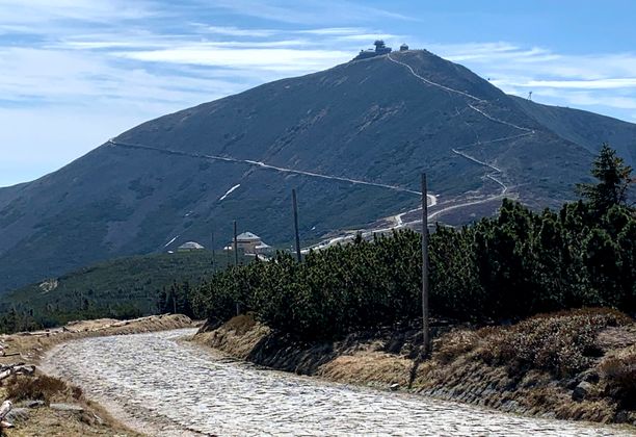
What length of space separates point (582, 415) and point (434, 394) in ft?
25.0

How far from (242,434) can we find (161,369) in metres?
23.5

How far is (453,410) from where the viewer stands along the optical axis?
2842cm

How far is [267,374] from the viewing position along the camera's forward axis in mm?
44406

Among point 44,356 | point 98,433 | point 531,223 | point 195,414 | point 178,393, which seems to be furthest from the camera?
point 44,356

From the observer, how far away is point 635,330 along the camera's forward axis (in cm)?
2894

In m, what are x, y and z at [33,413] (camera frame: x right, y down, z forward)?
(-7.80, 5.35, 24.91)

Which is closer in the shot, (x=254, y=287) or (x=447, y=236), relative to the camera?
(x=447, y=236)

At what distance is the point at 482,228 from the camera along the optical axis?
42.1m

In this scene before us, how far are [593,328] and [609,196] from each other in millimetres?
17318

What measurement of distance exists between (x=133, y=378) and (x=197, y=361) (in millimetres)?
9615

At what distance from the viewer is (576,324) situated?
30016mm

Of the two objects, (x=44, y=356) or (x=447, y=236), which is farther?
(x=44, y=356)

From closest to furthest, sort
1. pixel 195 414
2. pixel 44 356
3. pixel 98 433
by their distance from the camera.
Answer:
pixel 98 433 < pixel 195 414 < pixel 44 356

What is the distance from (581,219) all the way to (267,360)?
1867 centimetres

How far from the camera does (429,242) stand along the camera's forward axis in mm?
46594

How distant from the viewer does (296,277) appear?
52.4 meters

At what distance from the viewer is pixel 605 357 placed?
90.5ft

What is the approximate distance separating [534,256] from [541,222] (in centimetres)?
499

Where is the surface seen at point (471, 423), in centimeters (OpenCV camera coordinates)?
(425, 569, 2516)

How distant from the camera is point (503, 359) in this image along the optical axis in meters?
30.9

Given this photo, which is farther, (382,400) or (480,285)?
(480,285)

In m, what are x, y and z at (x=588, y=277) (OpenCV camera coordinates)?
(10.42, 2.26, 34.94)
